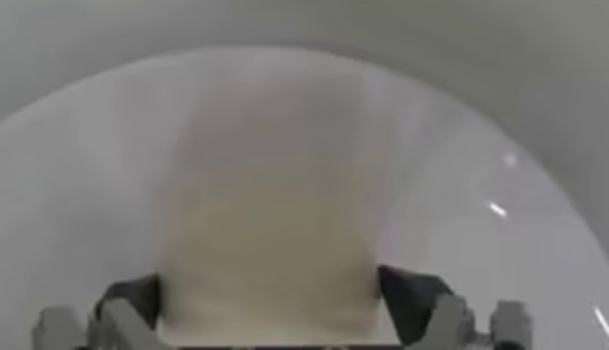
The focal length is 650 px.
### Report the depth value at the bun seen at (270, 227).
Depth: 23.1 cm.

### Please report the distance between the lens and point (61, 234).
It's roughly 21.0 cm from the lens.

### dist point (61, 234) to point (252, 156)?
It's about 6.9 cm.

### Find the distance between point (350, 120) and the camera.
Depth: 23.0 cm.

### Which of these is closer to the viewer: point (252, 156) or point (580, 28)?
Going with point (252, 156).

